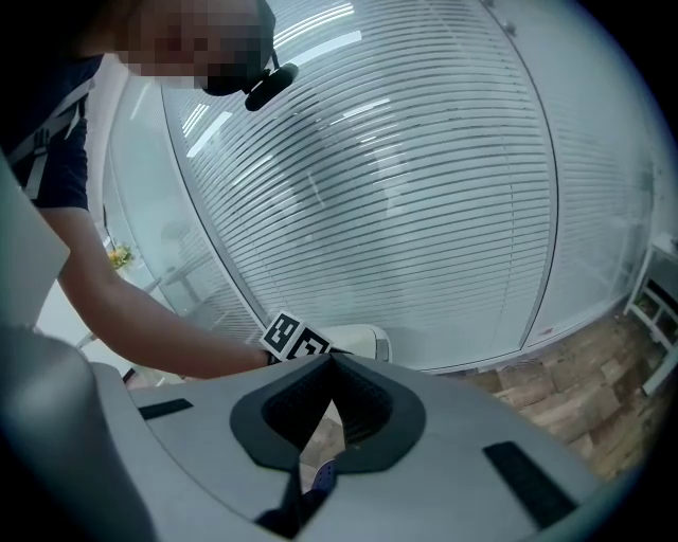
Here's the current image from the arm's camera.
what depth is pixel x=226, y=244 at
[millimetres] 452 millimetres
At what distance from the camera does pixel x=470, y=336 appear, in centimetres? 41.1 centimetres
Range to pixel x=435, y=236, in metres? 0.317 metres
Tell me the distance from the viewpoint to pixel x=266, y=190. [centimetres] 34.5 centimetres
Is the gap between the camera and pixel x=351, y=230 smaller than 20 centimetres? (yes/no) No
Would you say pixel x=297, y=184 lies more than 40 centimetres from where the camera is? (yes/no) No
